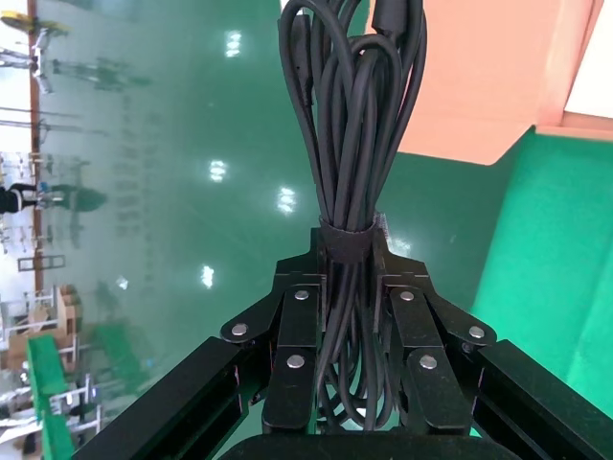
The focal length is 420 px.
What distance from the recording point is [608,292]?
0.368m

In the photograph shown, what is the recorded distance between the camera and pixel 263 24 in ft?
2.462

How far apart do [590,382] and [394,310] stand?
1.277ft

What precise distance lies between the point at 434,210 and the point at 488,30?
0.205 metres

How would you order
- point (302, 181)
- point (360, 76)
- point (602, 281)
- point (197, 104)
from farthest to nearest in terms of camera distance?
1. point (197, 104)
2. point (302, 181)
3. point (602, 281)
4. point (360, 76)

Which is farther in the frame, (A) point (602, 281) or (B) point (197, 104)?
(B) point (197, 104)

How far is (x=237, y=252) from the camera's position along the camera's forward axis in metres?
0.907

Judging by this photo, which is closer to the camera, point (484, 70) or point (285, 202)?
point (484, 70)

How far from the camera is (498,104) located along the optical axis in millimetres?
381

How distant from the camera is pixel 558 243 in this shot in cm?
39.8

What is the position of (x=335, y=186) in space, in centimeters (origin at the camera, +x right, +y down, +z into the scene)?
(1.0, -1.5, 14.0)

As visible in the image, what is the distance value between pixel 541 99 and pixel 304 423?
0.380 m

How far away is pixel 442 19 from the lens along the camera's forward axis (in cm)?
41.5

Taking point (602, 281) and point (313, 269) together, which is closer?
point (313, 269)

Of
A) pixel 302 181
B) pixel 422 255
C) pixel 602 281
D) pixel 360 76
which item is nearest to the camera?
pixel 360 76

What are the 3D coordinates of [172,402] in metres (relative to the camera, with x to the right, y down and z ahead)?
(-0.028, 0.036, 0.087)

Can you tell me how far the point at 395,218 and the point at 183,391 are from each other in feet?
1.602

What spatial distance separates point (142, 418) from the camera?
0.271ft

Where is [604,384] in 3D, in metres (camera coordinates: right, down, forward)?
(0.283, 0.147, 0.377)

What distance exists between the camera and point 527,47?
0.358 metres

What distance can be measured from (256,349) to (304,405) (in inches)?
1.06

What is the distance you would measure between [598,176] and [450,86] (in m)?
0.162

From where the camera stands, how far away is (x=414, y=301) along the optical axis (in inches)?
4.65
